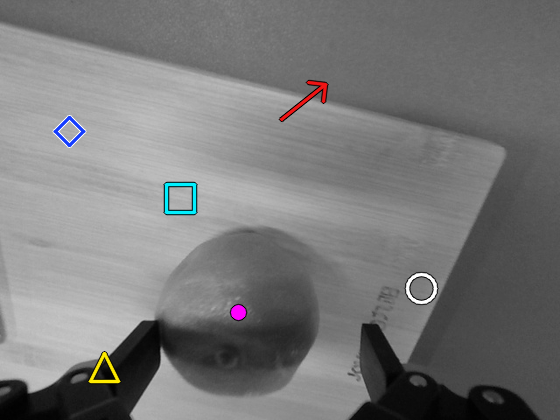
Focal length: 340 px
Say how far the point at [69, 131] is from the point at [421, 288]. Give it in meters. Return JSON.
{"value_m": 0.200}
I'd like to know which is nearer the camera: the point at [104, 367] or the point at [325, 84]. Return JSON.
{"value": "point at [104, 367]"}
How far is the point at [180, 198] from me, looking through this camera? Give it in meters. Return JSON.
{"value_m": 0.175}
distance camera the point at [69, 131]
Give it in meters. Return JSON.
{"value_m": 0.166}
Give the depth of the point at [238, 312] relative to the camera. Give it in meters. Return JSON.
{"value_m": 0.135}
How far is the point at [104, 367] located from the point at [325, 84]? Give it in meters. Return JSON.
{"value_m": 0.149}
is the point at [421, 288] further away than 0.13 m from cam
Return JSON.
{"value": true}
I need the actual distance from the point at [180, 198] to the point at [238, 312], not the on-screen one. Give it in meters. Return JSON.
{"value_m": 0.071}
